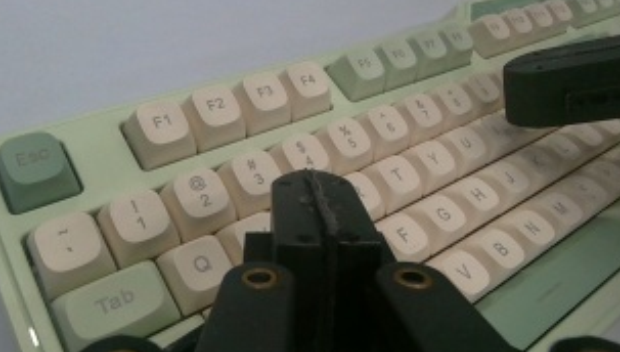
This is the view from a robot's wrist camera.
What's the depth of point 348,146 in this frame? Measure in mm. 151 mm.
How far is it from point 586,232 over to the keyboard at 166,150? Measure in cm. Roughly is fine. 15 cm.
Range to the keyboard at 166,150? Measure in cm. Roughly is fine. 13 cm.
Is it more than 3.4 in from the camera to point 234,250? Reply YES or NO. YES.
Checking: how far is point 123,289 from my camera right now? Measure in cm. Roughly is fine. 10 cm.
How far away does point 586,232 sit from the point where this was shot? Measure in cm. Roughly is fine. 17 cm.
